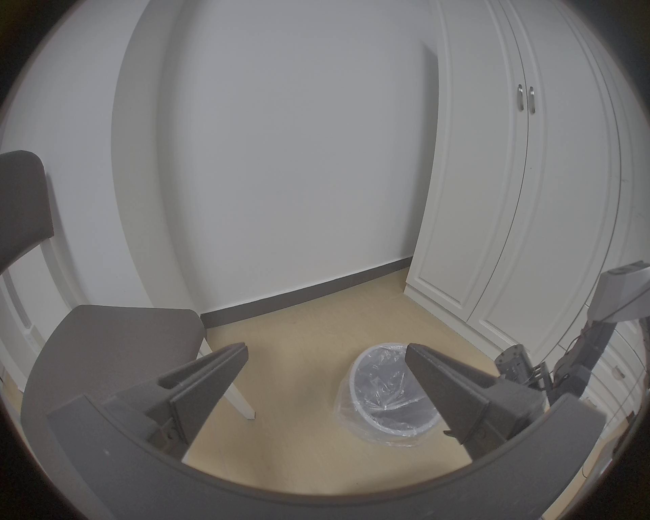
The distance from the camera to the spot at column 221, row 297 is 66.9 cm.
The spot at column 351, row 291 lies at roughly 101.2 cm from the camera.
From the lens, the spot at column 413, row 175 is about 92.4 cm away.
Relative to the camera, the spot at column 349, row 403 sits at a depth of 29.9 cm.
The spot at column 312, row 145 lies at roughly 59.2 cm from the camera.
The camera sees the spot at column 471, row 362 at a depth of 55.5 cm.
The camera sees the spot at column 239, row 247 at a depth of 62.6 cm.
